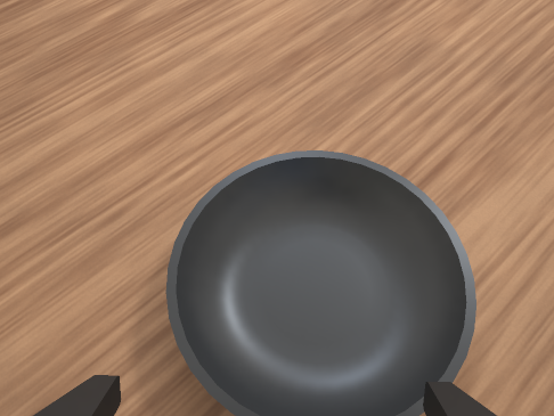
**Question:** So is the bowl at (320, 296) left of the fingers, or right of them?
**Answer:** Going by the photo, right.

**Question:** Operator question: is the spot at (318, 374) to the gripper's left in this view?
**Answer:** Nope.

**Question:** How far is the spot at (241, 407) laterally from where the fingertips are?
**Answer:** 0.3 inches left to line up with the spot at (241, 407).

